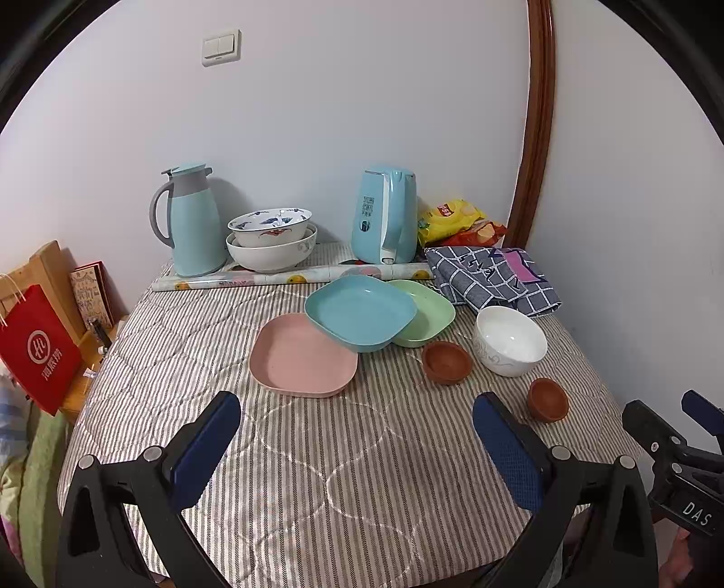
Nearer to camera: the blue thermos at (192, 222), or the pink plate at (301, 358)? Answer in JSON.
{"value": "pink plate"}
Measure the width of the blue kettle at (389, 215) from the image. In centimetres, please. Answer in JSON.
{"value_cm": 13.3}
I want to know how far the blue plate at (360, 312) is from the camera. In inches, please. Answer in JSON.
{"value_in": 16.2}
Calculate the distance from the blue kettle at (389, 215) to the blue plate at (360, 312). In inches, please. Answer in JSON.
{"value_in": 7.4}
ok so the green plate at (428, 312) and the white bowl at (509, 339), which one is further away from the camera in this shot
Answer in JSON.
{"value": "green plate"}
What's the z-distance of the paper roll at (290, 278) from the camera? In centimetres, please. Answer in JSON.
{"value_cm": 51.6}
